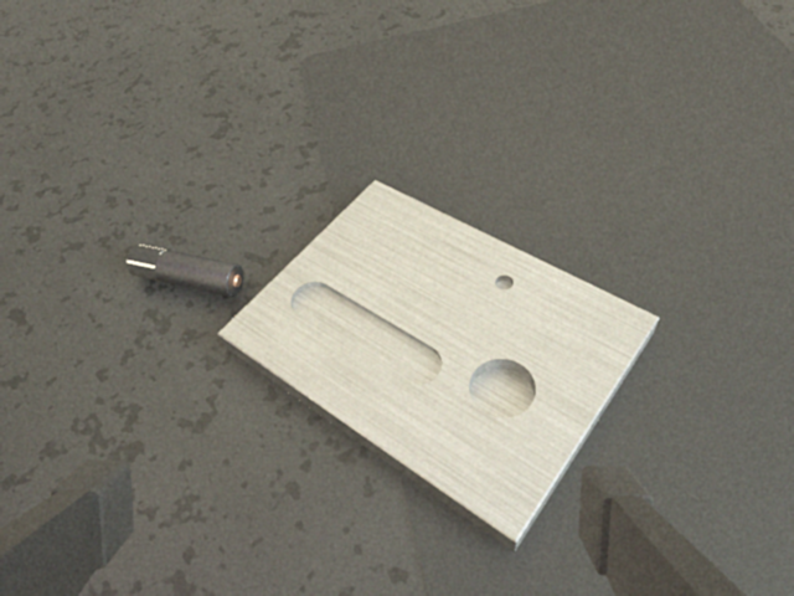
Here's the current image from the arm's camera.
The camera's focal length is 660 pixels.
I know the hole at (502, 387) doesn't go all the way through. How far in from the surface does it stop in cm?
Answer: 0.7
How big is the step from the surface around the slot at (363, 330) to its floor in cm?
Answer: 0.3
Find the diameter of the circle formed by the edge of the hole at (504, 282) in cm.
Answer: 0.8
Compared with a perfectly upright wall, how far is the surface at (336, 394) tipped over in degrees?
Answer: 90
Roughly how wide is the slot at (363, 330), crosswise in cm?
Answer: 1.8
